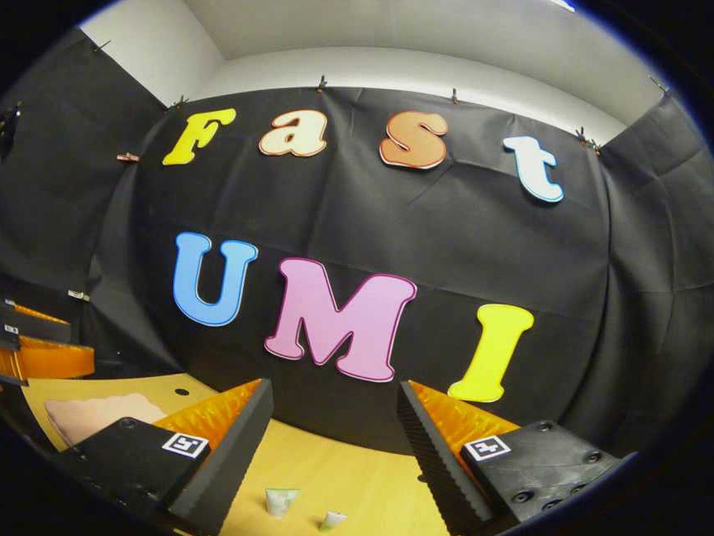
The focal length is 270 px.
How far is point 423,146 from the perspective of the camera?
2.159ft

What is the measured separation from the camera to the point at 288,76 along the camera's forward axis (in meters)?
0.91

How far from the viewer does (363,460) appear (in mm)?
569

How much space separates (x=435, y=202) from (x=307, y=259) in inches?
14.59

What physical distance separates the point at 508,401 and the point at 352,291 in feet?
1.80

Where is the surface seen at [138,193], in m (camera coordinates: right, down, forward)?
(-0.952, -0.369, 0.827)

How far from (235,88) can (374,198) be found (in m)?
1.14

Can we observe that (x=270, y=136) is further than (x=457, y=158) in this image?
Yes

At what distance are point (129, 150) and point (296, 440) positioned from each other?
4.925 feet

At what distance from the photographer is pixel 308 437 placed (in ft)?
2.15

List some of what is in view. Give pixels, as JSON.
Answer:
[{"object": "suitcase", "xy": [91, 415]}]

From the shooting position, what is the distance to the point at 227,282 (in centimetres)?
71.0

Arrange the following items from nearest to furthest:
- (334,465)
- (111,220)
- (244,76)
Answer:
(334,465), (111,220), (244,76)

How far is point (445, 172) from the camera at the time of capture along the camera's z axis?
2.096ft

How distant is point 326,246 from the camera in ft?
2.22

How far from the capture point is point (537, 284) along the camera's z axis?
22.19 inches

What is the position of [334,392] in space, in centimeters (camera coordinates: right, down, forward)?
(-5.5, 37.6, 63.4)

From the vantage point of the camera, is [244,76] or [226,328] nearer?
[226,328]
